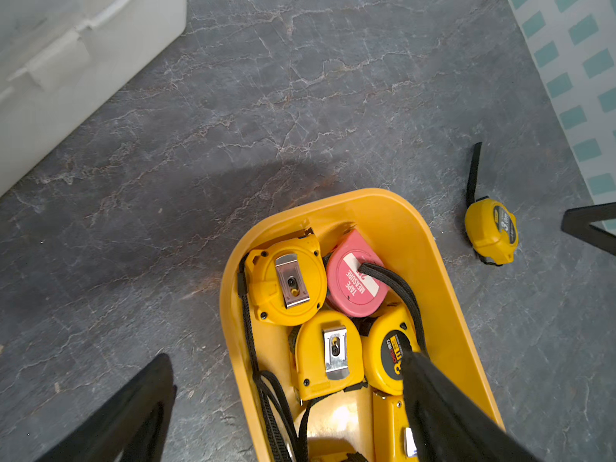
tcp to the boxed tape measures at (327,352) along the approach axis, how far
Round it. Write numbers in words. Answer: Seven centimetres.
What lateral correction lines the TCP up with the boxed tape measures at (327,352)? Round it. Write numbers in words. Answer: Three centimetres to the right.
